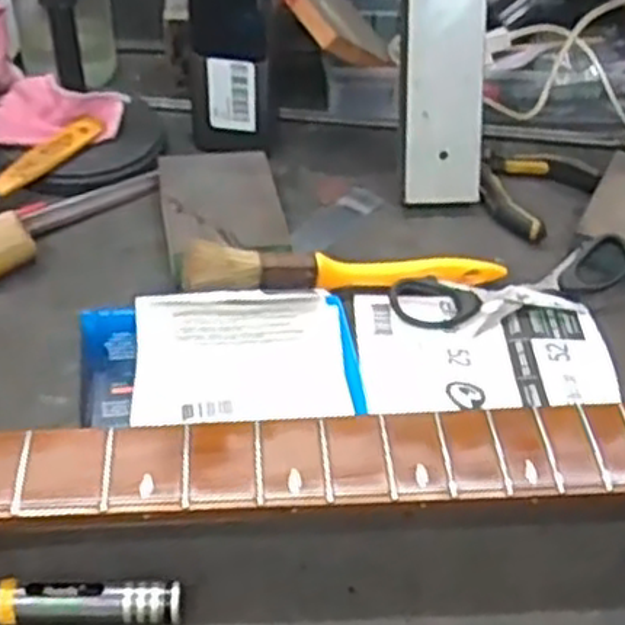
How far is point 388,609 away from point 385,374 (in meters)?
0.137

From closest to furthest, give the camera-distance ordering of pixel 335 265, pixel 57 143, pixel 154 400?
pixel 154 400
pixel 335 265
pixel 57 143

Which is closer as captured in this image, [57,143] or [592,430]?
[592,430]

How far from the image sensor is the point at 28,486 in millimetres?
382

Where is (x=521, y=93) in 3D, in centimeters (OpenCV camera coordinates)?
(15.5, -16.2, 67.3)

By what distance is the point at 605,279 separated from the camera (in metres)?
0.557

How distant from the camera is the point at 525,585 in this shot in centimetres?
40.7

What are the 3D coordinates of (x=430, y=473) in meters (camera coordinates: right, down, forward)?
(0.051, 0.069, 0.394)

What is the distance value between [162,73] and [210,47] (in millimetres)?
115

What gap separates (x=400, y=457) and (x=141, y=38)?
471 millimetres

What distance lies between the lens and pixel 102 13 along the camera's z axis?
0.684 m

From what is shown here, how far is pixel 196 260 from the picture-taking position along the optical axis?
513 mm

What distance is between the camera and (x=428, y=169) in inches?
23.49

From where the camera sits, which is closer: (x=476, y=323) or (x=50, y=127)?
(x=476, y=323)

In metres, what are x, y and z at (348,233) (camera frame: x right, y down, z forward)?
(0.023, -0.051, 0.590)

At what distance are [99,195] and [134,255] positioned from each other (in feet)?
0.199

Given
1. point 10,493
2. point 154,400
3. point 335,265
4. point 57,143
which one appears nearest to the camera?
point 10,493

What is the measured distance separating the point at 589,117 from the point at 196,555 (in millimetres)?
472

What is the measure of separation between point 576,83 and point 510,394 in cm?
31.2

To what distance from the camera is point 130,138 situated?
63.3 centimetres

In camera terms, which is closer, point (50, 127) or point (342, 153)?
point (50, 127)

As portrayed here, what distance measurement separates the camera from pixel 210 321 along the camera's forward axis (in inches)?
19.09

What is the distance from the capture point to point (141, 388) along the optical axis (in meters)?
0.459
